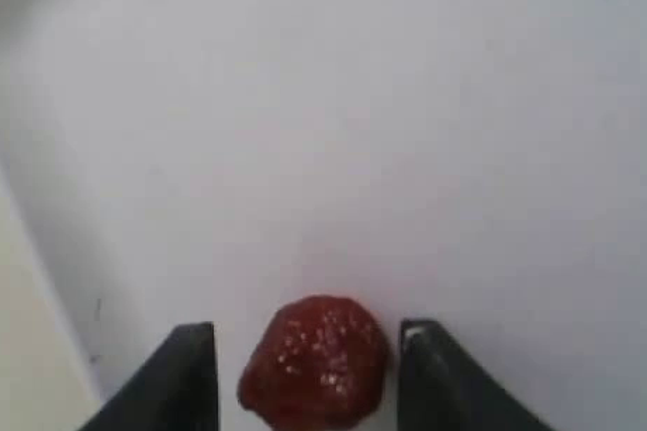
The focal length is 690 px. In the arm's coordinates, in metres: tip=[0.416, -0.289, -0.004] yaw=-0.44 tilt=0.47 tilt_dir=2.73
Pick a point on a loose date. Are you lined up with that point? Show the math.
Loose date: pixel (315, 365)
Going straight down, the gripper lands at: (313, 367)
Error right in the image: about 0.000 m
Error up in the image: about 0.000 m
Image right, in the arm's axes = (cos(yaw), sin(yaw)) = (cos(-0.44), sin(-0.44)) = (0.905, -0.426)
Image up, in the arm's axes = (-sin(yaw), cos(yaw)) = (0.426, 0.905)
Move = error right * image right + error up * image up = 0.000 * (0.905, -0.426) + 0.000 * (0.426, 0.905) = (0.000, 0.000) m
Target = tip + move = (0.416, -0.289) + (0.000, 0.000) = (0.416, -0.289) m
Distance to move = sqrt(0.000^2 + 0.000^2) = 0.000 m
Lined up (within 0.02 m)? 0.000 < 0.02, so yes
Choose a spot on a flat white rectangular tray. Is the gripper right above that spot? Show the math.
Flat white rectangular tray: pixel (204, 93)
Going straight down, the gripper lands at: (313, 367)
Error right in the image: about -0.030 m
Error up in the image: about 0.042 m
Image right, in the arm's axes = (cos(yaw), sin(yaw)) = (cos(-0.44), sin(-0.44)) = (0.905, -0.426)
Image up, in the arm's axes = (-sin(yaw), cos(yaw)) = (0.426, 0.905)
Move = error right * image right + error up * image up = -0.030 * (0.905, -0.426) + 0.042 * (0.426, 0.905) = (-0.009, 0.051) m
Target = tip + move = (0.416, -0.289) + (-0.009, 0.051) = (0.407, -0.238) m
Distance to move = sqrt((-0.009)^2 + 0.051^2) = 0.052 m
Lined up (within 0.02 m)? 0.052 >= 0.02, so no
